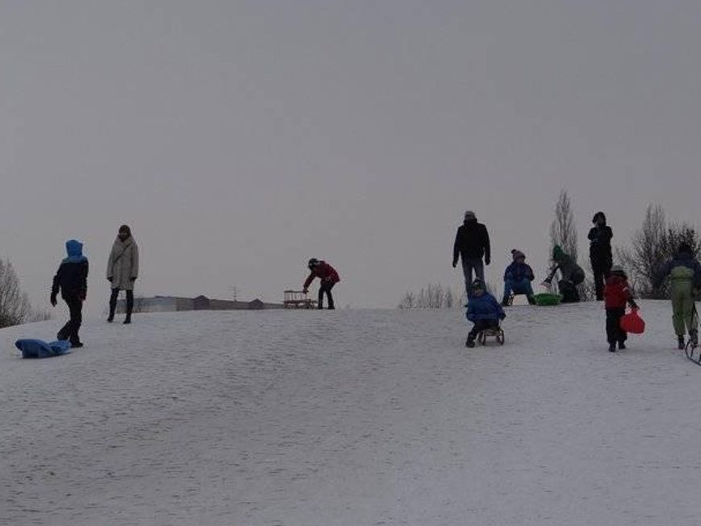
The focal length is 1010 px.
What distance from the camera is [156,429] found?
45.9 ft

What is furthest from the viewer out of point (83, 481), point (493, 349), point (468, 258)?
point (468, 258)

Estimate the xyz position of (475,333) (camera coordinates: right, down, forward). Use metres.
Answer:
(2.43, 1.37, 19.67)

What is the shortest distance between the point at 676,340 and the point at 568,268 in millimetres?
6498

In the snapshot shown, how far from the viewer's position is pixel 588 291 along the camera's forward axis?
7689 cm

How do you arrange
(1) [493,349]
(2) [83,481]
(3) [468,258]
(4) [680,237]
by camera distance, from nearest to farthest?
(2) [83,481] < (1) [493,349] < (3) [468,258] < (4) [680,237]

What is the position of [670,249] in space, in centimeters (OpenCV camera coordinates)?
(2130, -92, 6693)

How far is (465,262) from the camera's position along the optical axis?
23.2 metres

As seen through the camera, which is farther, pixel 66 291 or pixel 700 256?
pixel 700 256

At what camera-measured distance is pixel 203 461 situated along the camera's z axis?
12354 mm

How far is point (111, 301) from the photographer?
22994mm

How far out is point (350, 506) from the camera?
407 inches

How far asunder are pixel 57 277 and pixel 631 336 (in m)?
11.6

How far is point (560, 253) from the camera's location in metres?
25.8

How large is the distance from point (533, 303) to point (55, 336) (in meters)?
12.2

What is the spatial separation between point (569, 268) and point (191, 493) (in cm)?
1685

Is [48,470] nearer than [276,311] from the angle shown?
Yes

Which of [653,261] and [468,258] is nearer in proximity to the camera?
[468,258]

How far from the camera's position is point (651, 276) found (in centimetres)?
6598

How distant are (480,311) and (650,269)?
5466cm

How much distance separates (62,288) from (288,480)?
1041 centimetres

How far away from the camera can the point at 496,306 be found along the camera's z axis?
64.2ft

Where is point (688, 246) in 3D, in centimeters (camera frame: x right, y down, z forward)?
(640, -31, 1904)
